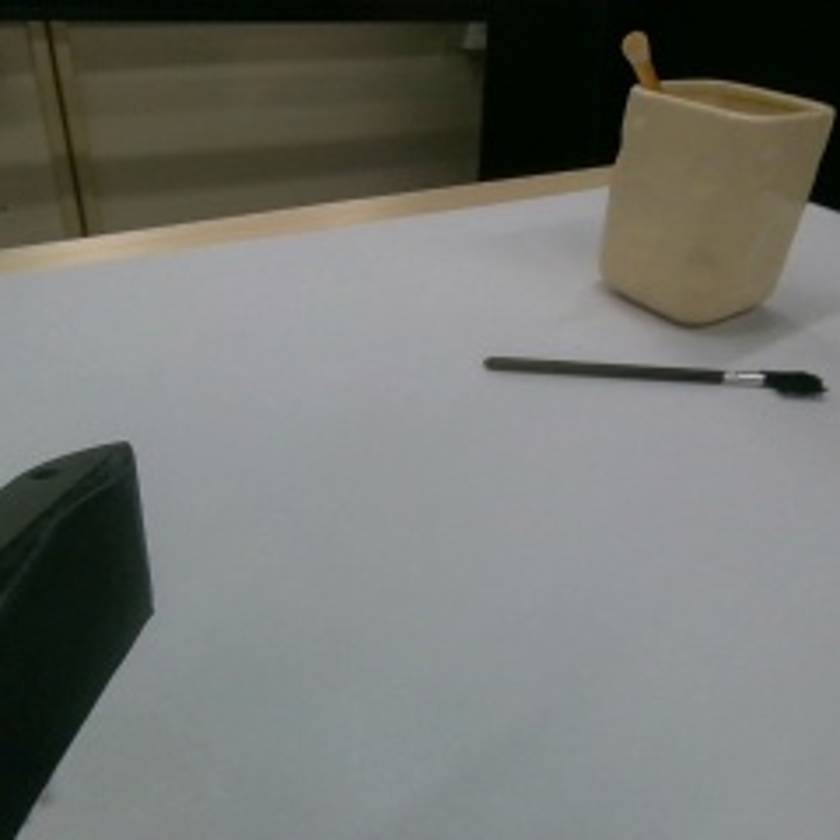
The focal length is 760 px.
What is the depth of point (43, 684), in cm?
6.7
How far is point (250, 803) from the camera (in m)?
0.17
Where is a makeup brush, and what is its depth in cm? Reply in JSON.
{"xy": [635, 43], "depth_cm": 36.3}
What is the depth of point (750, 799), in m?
0.18
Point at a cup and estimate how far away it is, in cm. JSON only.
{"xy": [722, 138], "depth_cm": 35.0}
